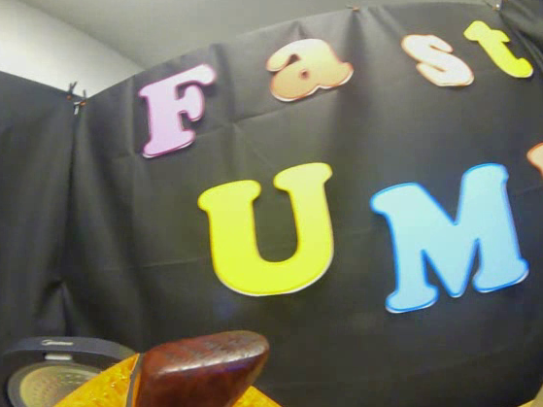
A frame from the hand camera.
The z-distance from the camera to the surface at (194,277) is 72.2 cm.
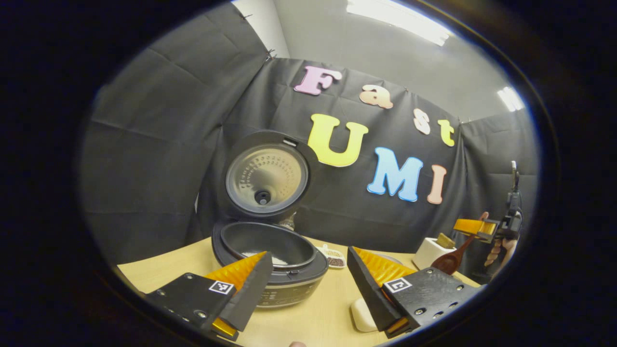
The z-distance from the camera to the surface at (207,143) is 74.7 cm.
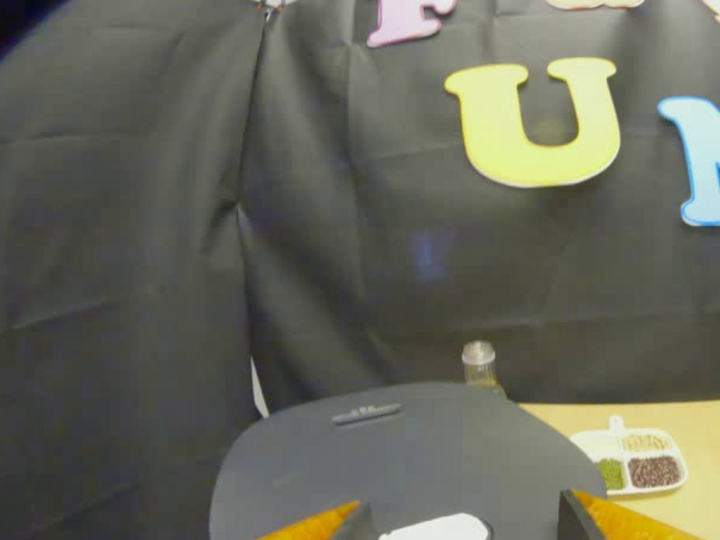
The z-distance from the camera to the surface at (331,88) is 89.8 cm.
